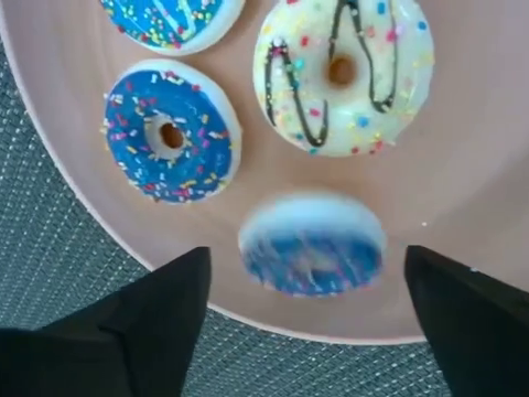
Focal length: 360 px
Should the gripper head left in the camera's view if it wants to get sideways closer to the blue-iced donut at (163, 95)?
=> yes
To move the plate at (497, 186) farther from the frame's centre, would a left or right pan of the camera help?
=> left
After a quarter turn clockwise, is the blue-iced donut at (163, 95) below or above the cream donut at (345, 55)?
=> above
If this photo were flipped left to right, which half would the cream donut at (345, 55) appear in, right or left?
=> left
